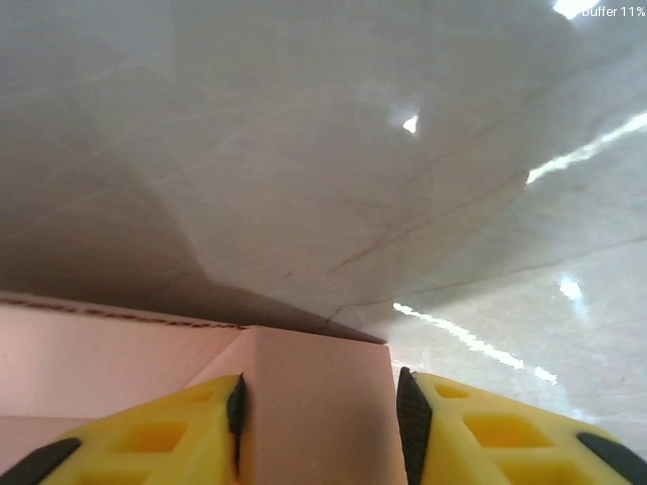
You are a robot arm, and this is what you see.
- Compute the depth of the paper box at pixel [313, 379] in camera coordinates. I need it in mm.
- Roughly 89 mm.
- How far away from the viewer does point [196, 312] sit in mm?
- Looks like 104 mm.
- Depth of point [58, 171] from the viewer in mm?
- 64 mm.
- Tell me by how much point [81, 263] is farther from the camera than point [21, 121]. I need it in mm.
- Something like 32 mm.
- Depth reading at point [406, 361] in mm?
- It's 120 mm away.
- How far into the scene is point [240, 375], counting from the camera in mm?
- It's about 88 mm away.
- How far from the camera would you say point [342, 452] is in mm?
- Close to 84 mm.
